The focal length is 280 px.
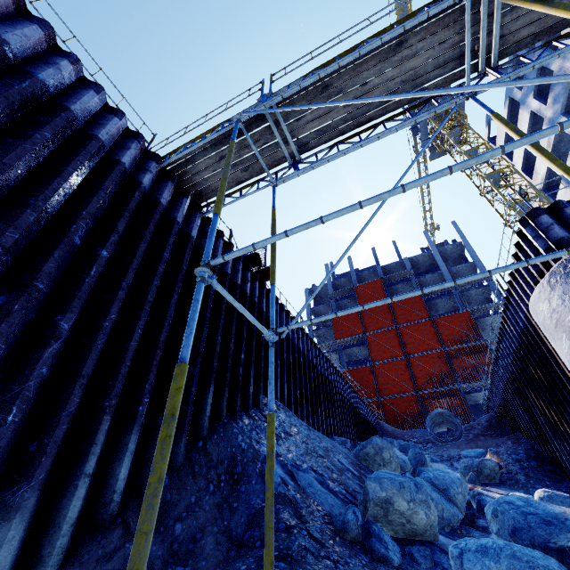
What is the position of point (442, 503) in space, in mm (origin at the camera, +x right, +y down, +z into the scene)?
(3391, 4717, 6148)

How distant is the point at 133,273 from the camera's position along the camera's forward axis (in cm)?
485

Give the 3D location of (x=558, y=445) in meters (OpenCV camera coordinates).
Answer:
(10.04, 5.90, 10.45)

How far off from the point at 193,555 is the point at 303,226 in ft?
13.2

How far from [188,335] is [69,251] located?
286 centimetres

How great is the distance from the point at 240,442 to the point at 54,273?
4.11 meters

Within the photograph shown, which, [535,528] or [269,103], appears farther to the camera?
[269,103]

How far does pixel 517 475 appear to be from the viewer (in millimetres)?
11039

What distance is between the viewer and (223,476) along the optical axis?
15.1ft

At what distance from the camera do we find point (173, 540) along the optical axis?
3.54m

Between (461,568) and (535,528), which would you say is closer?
(461,568)

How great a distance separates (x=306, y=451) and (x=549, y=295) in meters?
5.34

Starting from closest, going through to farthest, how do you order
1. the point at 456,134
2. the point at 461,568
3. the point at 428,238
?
the point at 461,568
the point at 456,134
the point at 428,238

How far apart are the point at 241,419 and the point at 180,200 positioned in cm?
523

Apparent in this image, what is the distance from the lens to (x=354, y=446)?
10.5 meters

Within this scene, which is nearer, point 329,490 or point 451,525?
point 329,490

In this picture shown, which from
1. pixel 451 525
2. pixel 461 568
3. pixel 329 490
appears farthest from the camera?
pixel 451 525

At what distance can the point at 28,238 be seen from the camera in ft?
11.9

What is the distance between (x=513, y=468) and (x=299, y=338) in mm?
10077

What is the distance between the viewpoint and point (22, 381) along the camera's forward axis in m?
3.09

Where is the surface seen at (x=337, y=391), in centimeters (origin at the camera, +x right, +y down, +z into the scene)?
(261, 532, 1425)

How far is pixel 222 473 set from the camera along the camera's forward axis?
465 centimetres

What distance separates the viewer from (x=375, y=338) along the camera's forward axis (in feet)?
115
